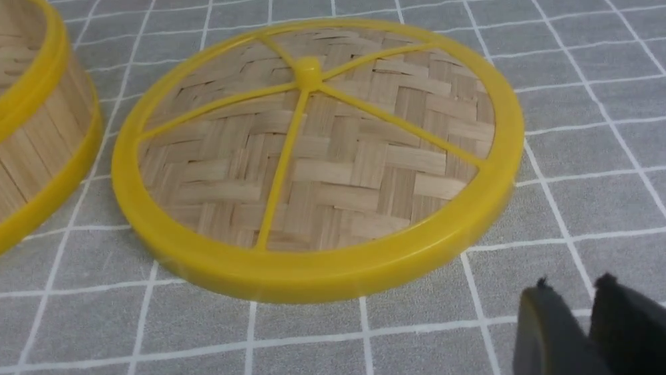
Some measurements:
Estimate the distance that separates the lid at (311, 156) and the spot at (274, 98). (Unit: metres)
0.049 m

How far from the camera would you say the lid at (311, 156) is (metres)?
That's 0.297 m.

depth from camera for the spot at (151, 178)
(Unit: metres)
It's 0.309 m away.

